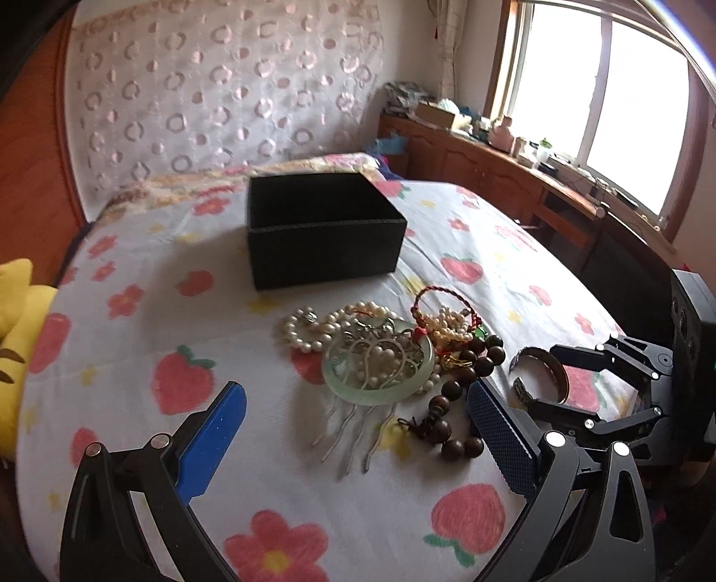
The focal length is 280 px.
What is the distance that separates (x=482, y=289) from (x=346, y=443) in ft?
0.657

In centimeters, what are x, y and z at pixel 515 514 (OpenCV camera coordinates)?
(9.7, 12.9, 11.1)

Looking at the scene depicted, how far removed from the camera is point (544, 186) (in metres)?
1.015

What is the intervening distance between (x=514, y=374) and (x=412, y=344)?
0.313 ft

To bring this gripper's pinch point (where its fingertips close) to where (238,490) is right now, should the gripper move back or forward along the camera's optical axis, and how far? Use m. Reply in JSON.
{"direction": "back", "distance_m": 0.018}

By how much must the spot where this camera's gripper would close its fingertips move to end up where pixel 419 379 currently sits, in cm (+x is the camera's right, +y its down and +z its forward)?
(3.5, 0.8, 2.0)

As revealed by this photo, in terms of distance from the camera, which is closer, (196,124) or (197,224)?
(197,224)

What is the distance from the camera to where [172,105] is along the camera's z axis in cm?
115.2

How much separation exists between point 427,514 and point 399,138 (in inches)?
81.93

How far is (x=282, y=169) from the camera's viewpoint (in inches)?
45.87

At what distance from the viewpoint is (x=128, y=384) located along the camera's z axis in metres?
0.139

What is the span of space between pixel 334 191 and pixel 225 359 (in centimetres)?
21.5

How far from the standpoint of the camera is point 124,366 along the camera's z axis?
0.481 feet

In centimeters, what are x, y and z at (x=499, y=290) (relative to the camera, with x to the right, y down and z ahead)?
(15.0, -1.5, 26.4)

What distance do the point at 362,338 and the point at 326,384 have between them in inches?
1.49

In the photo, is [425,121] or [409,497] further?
[425,121]

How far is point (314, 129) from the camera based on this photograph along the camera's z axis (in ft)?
5.827

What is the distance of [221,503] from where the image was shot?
0.344ft

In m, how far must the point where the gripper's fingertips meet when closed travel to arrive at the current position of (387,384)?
0.039

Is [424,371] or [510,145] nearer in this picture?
[424,371]

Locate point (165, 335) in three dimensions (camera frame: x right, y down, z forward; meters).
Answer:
(-0.149, 0.024, 0.174)

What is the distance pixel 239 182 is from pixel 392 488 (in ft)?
4.079

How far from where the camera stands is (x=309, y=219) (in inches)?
11.75

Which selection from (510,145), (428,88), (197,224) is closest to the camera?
(197,224)

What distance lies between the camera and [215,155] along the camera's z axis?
1.579m

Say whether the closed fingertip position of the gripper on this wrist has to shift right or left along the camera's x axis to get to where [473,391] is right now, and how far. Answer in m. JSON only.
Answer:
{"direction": "right", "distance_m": 0.049}

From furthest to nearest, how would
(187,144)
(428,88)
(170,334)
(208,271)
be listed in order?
(428,88), (187,144), (208,271), (170,334)
